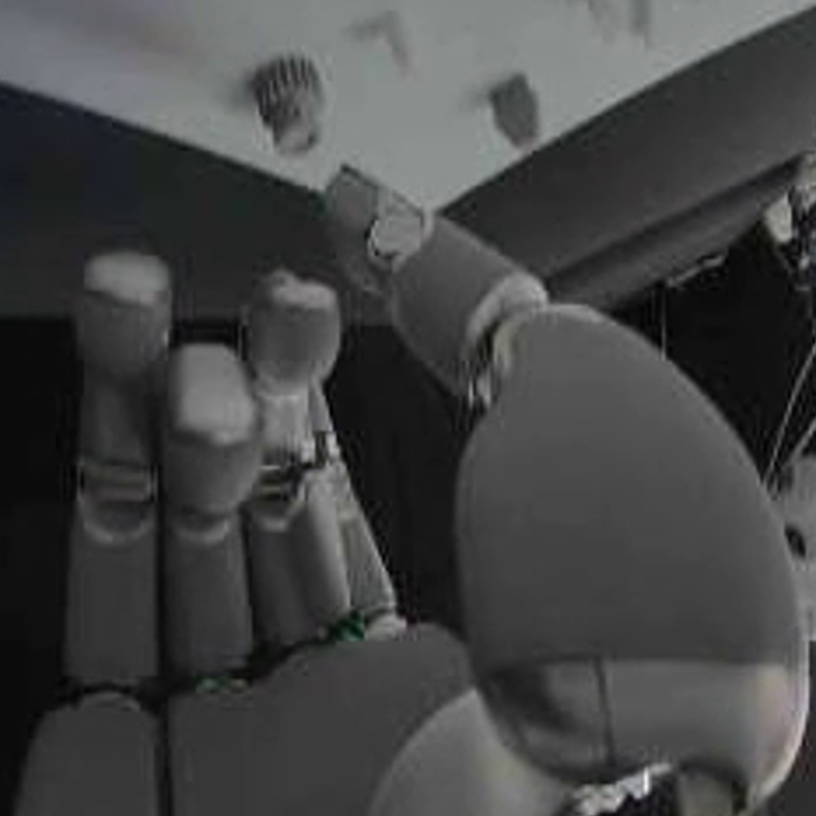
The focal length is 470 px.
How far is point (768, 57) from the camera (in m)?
0.227
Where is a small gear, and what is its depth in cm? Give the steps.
Position in the image: (295, 99)
Edges: (261, 121), (323, 90)
Apparent size = √((323 − 261)² + (121 − 90)²) = 69 px
Real size ≈ 2.1 cm
Distance = focal length × real size ÷ apparent size = 470 × 2.1 ÷ 69 = 14.3 cm
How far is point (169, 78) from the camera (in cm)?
12.0
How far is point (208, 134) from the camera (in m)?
0.150
